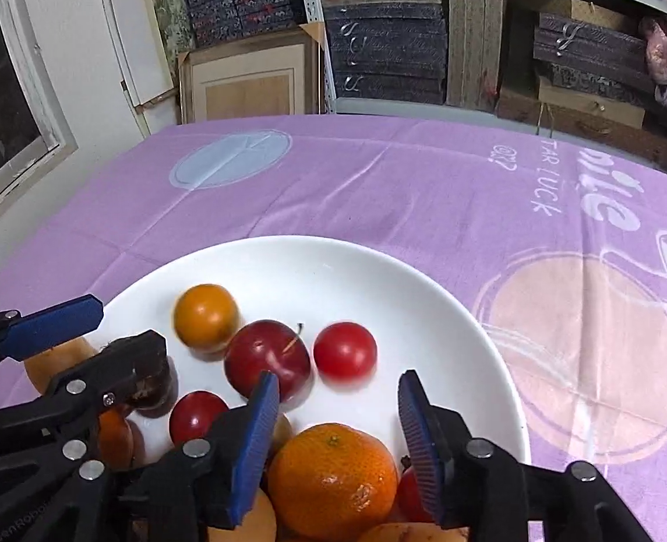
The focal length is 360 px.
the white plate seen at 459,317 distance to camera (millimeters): 160
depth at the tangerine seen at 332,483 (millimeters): 103
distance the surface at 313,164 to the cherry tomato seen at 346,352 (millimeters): 257
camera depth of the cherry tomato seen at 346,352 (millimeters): 163
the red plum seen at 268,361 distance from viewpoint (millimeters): 154
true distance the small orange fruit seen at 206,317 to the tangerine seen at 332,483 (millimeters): 117
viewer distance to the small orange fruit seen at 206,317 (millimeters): 186
